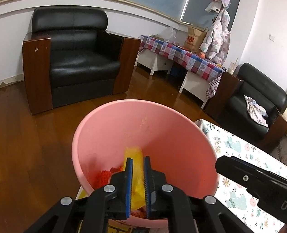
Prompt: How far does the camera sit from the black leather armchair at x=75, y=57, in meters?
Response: About 0.930 m

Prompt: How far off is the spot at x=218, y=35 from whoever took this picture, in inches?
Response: About 54.2 in

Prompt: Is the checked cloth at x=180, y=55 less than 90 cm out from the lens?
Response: Nope

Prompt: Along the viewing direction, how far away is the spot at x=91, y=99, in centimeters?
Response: About 111.6 cm

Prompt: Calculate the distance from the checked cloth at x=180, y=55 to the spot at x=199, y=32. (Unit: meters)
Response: About 0.490 m

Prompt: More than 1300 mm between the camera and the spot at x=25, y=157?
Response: Nope

